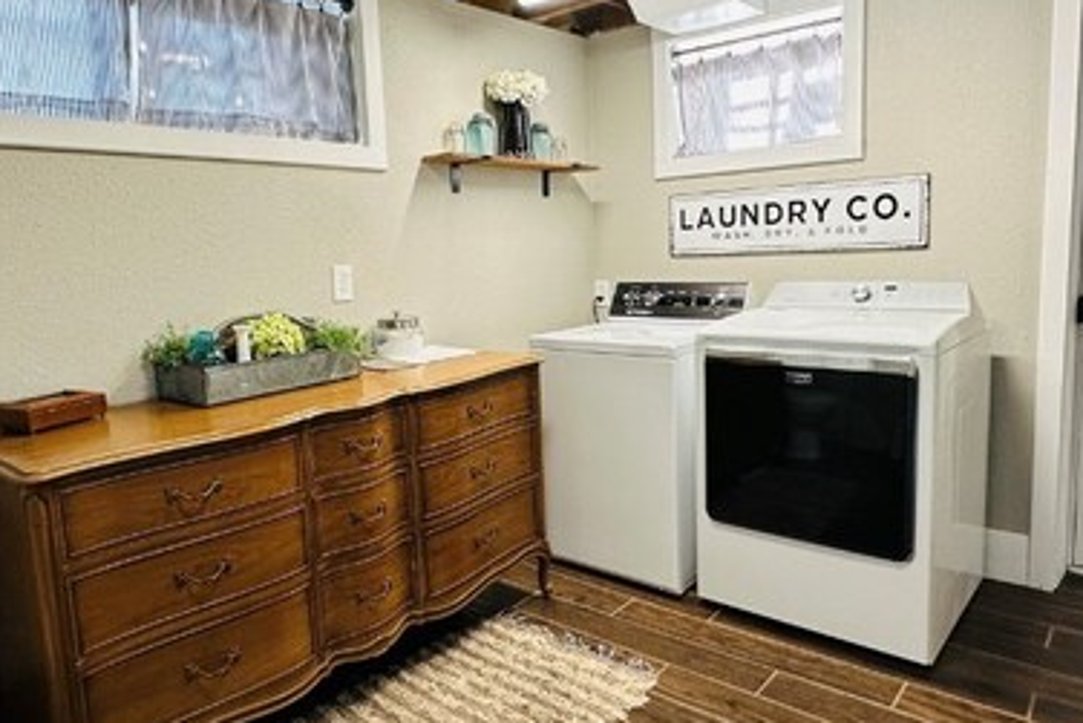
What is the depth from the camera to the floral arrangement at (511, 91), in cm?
308.8
